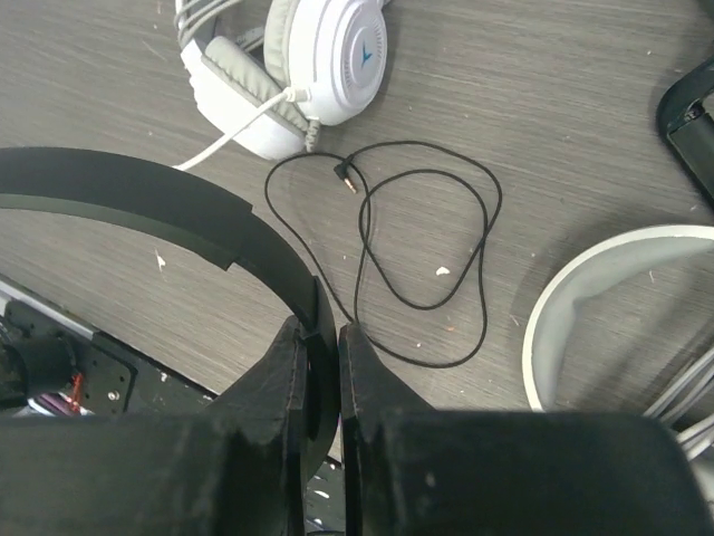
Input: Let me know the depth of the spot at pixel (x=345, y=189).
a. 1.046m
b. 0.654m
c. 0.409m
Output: c
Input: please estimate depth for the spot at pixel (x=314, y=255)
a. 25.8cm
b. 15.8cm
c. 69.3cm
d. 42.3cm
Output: d
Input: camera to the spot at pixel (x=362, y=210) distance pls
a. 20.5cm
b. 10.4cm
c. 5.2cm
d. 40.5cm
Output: d
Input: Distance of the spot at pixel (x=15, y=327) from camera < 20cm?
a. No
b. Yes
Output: a
